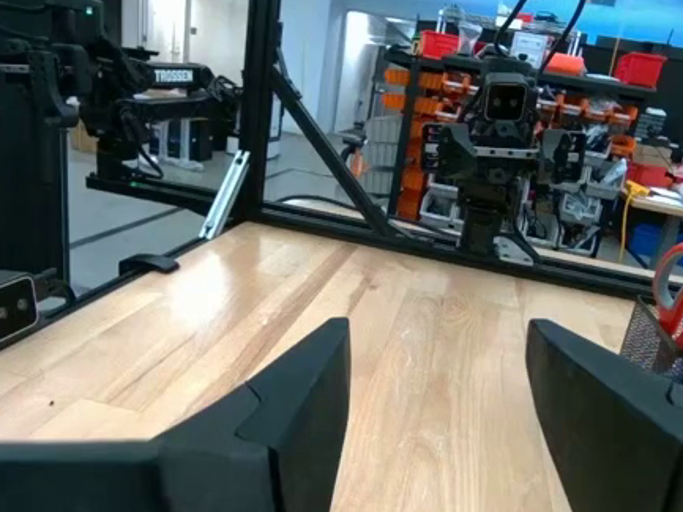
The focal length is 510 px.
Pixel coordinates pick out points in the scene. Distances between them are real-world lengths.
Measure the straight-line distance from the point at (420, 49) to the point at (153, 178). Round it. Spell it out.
one hundred eighty-eight centimetres
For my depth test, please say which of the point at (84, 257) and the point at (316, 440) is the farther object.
the point at (84, 257)
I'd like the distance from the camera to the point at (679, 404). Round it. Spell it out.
six centimetres
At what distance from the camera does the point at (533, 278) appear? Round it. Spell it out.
seventy-two centimetres
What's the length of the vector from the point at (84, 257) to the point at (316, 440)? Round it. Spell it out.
two hundred eighty-six centimetres
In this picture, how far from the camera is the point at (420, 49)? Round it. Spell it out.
two hundred forty centimetres
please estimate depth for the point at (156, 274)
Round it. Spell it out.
fifty-eight centimetres
